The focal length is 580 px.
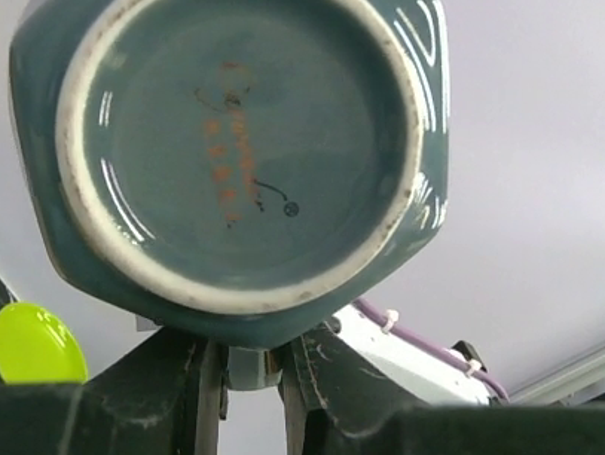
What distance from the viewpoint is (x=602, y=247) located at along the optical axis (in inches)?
30.38

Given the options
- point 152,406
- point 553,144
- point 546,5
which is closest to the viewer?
point 152,406

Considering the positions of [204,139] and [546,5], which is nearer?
[204,139]

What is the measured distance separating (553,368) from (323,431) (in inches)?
33.14

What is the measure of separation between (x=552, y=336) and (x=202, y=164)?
32.23 inches

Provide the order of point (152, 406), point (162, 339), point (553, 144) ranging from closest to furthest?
point (152, 406), point (162, 339), point (553, 144)

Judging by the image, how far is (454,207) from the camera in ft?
2.473

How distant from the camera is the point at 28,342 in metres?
0.667

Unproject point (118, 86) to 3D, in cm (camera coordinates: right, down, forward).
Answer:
(-2.6, -1.9, 7.8)

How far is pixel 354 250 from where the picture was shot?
0.269 ft

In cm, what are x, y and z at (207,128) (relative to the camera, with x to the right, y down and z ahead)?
(-1.4, -1.4, 8.3)

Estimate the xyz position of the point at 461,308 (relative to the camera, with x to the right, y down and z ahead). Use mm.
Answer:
(212, 109, 794)

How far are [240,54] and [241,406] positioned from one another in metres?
0.802

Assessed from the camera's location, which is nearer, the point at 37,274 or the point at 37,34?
the point at 37,34

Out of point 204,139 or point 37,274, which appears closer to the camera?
point 204,139

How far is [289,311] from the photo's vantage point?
3.41 inches

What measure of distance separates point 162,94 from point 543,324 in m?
0.812

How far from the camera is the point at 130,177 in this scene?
8.2cm

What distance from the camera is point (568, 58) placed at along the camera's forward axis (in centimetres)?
70.5

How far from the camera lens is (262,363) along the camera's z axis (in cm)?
12.1

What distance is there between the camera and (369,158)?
0.084 meters

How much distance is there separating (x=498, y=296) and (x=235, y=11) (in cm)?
77.0

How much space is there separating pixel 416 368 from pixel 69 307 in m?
0.545
